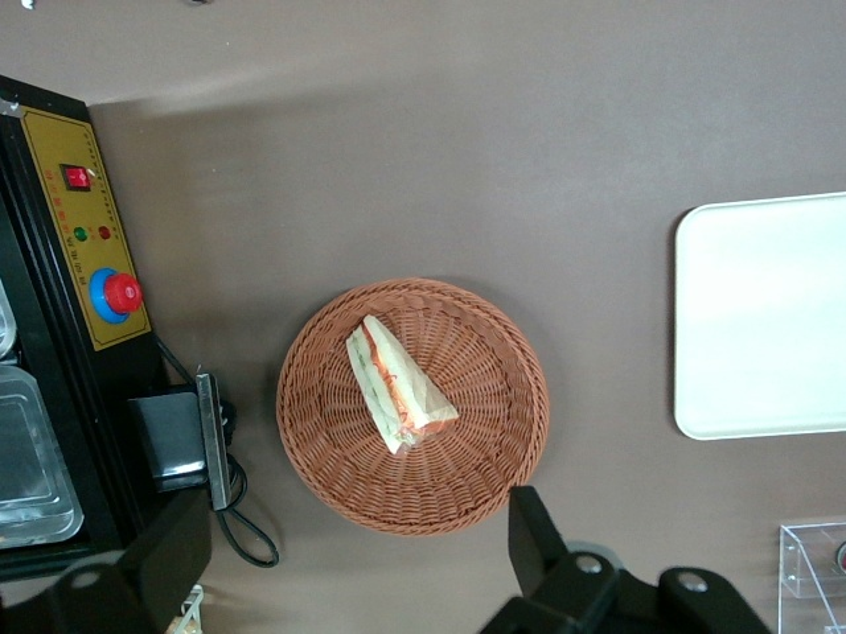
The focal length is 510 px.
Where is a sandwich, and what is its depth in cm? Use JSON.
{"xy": [395, 386], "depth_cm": 49.6}
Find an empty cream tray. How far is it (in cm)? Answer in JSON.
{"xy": [767, 317], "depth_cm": 56.1}
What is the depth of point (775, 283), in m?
0.552
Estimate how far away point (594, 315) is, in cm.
57.3
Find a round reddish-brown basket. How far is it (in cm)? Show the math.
Location: (489, 462)
Edges: (276, 407), (549, 407)
Apparent size = 549 − 276 = 273 px
True size ≈ 29.2 cm
Distance = focal length × true size / apparent size = 510 × 29.2 / 273 = 54.5 cm
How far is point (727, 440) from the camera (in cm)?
59.6
